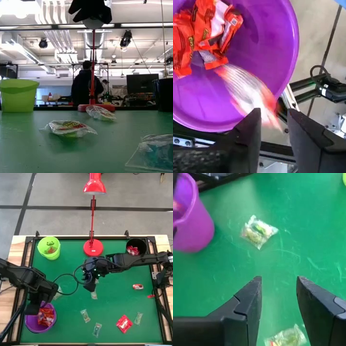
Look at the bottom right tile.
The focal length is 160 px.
[INFO] the greenish candy at <284, 338> horizontal offset from tool tip: 1.9cm to the right
[INFO] approach-axis distance from the fingertips to the greenish candy at <284, 338>: 13.0cm
